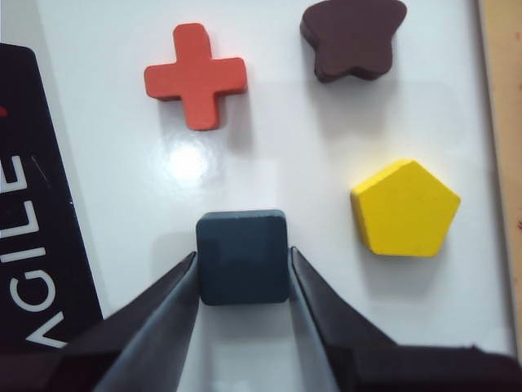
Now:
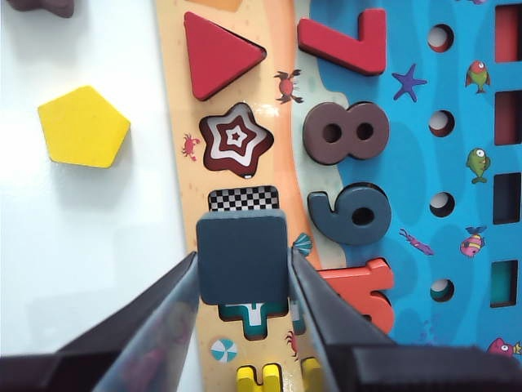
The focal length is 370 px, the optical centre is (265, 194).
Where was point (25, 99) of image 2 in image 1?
[331, 179]
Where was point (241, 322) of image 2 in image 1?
out of view
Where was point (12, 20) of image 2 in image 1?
[317, 95]
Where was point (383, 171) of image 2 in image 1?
out of view
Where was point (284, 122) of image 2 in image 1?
out of view
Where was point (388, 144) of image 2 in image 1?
out of view
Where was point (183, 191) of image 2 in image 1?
[519, 277]
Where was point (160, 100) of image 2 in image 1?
[485, 163]
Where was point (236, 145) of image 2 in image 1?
out of view
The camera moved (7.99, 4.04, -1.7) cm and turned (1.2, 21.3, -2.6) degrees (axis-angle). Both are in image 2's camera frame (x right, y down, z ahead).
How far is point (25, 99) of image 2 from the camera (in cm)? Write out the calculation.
Match in image 1: (331, 179)
Lens distortion: small
Without the rotation = (331, 179) rotated by (-1.2, -21.3, 2.6) degrees = (192, 187)
Parallax in x = 192 − 25 = 167 px
Pixels from centre = 192 − 265 = -73 px
Depth = (focal length × move right − pixels from centre × move ahead) ÷ parallax = (370 × 7.99 − (-73) × (-1.7)) ÷ 167 = (2956.3 − 124.1) ÷ 167 = 2832.2 ÷ 167 = 17.0 cm
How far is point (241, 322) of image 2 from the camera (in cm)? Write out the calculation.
Match in image 1: out of view, so can't triangulate
Depth ≈ 20.3 cm
